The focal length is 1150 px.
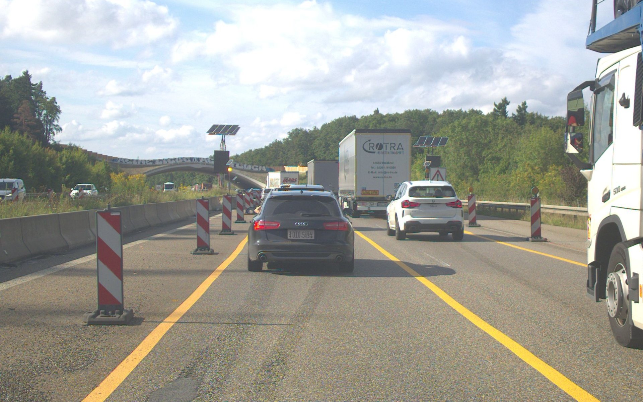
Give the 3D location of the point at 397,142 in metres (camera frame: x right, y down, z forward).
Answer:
(3.50, -2.43, 51.66)

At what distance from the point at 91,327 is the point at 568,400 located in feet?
19.1

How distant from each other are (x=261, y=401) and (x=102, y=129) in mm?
5340

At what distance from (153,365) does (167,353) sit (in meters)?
0.72

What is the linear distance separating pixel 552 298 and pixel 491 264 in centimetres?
674

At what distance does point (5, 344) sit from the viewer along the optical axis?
35.7 feet

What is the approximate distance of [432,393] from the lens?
8474 mm

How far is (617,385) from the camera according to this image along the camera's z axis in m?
8.78

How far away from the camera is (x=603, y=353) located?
10.5m

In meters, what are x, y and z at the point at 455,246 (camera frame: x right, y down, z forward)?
(3.42, 1.22, 28.87)

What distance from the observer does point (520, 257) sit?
79.8 ft

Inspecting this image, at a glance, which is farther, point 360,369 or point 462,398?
point 360,369

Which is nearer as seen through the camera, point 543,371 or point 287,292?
point 543,371

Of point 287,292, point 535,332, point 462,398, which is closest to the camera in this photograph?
point 462,398

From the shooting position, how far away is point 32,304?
1436 cm

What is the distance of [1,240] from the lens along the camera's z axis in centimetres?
2087

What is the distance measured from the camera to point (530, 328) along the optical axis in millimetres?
12444

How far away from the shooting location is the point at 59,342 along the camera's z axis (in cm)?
1096

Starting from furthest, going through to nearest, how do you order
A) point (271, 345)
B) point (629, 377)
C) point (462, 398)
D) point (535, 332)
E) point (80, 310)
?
point (80, 310) > point (535, 332) > point (271, 345) > point (629, 377) > point (462, 398)

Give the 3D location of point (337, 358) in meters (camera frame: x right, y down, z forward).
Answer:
(0.16, 1.41, 10.05)

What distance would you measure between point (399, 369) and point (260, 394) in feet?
5.39

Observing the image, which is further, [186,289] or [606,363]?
[186,289]

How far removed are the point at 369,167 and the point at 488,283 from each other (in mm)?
33194
